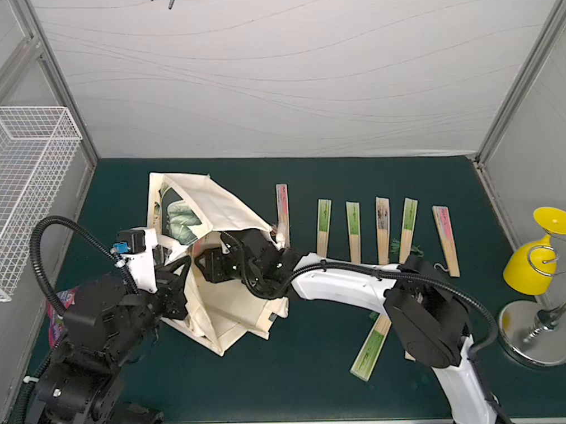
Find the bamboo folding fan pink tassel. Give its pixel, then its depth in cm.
(381, 205), 112.4 cm
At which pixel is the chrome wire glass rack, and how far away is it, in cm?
(547, 340), 88.0 cm
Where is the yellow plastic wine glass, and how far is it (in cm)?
(530, 266), 68.7 cm
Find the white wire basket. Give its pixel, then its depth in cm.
(19, 160), 79.3 cm
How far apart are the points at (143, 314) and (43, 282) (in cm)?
15.8
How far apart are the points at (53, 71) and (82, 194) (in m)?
0.356
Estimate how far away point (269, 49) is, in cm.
99.6
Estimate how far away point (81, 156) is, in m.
1.224
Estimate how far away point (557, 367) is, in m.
0.854
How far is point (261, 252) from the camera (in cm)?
71.2
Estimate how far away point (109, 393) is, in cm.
47.6
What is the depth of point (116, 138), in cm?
119.6
